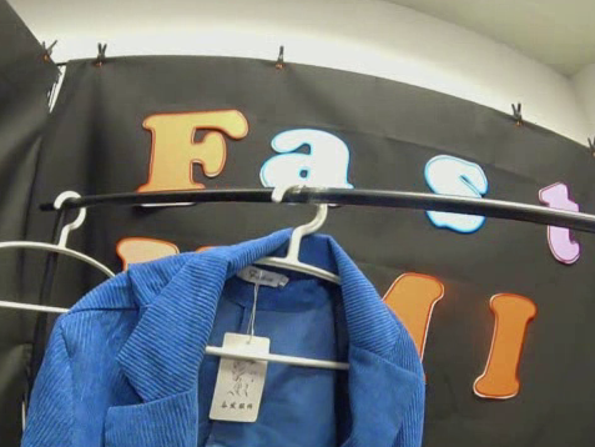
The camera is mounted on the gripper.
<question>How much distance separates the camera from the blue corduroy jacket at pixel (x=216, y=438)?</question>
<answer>32.7 centimetres</answer>
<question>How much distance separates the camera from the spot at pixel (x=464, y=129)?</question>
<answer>109.2 centimetres</answer>
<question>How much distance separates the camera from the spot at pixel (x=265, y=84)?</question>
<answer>109.5 centimetres</answer>
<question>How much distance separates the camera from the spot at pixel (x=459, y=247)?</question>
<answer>95.5 centimetres</answer>
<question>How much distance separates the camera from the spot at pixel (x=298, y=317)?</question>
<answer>38.2 centimetres</answer>
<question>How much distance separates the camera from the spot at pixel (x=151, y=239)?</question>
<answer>90.3 centimetres</answer>
